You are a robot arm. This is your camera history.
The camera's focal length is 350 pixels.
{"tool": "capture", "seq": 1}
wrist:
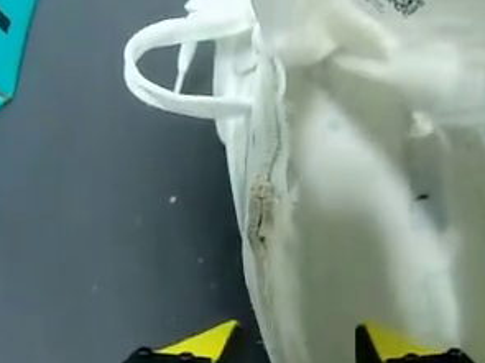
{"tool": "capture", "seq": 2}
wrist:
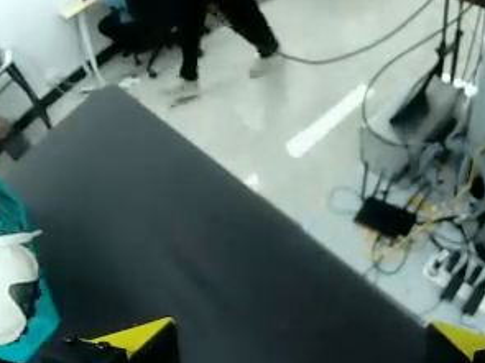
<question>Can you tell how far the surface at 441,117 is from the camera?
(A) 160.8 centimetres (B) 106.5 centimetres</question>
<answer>(B)</answer>
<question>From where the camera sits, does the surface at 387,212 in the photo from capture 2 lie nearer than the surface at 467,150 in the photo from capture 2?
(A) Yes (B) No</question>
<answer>(B)</answer>
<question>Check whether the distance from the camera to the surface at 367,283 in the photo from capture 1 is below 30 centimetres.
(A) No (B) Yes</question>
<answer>(B)</answer>
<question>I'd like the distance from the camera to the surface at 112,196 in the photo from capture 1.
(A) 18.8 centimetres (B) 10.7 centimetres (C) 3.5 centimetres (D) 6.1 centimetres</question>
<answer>(A)</answer>
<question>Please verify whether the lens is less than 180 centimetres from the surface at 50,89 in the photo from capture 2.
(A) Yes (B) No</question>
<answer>(B)</answer>
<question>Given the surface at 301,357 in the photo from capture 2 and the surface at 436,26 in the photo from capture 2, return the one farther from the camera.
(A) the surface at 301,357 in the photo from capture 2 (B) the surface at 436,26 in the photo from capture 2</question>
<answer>(B)</answer>
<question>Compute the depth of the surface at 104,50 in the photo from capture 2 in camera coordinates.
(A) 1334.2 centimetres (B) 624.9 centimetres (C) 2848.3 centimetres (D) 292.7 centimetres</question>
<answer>(D)</answer>
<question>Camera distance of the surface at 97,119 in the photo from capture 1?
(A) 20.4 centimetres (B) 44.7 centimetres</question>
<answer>(A)</answer>
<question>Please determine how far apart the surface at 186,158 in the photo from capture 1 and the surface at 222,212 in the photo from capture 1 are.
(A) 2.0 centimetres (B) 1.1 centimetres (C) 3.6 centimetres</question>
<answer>(C)</answer>
